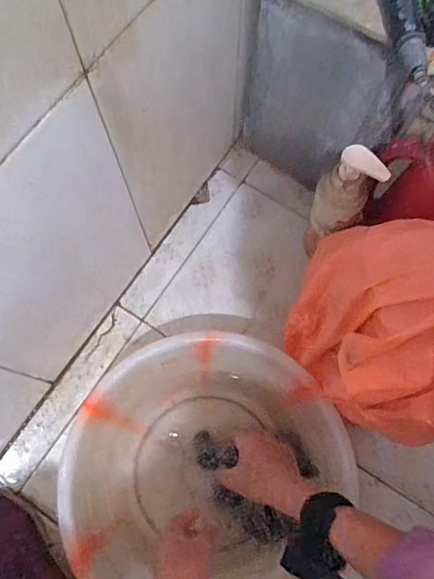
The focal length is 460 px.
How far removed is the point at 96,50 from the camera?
1.200 ft

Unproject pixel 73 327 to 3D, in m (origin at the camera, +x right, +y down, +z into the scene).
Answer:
(-0.210, 0.055, 0.672)

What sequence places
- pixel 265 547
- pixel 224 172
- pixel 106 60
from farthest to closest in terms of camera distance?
1. pixel 224 172
2. pixel 265 547
3. pixel 106 60

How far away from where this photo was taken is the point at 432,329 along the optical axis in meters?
0.386

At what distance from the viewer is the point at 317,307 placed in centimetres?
53.8

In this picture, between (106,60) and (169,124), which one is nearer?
(106,60)

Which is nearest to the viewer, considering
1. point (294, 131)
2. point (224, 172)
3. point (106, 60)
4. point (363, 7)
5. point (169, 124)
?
point (106, 60)

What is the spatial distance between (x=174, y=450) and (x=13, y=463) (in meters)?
0.221

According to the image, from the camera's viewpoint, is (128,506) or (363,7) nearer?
(363,7)

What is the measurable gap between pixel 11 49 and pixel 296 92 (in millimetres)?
413

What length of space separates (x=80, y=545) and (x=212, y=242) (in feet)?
1.469

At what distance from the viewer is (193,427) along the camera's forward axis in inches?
26.50

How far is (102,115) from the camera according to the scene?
422 millimetres

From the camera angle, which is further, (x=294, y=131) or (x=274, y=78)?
(x=294, y=131)

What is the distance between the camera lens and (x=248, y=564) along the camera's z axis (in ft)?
1.962

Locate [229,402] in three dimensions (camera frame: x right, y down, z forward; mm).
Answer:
(18, 163, 672)

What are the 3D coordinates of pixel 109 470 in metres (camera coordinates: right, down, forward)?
(-0.145, 0.244, 0.627)

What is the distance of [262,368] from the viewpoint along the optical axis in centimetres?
62.6

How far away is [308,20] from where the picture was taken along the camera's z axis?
501mm

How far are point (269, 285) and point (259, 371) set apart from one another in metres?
0.154

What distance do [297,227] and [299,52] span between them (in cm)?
27.1

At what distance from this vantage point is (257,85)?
64.4cm

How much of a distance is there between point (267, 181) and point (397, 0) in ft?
1.209
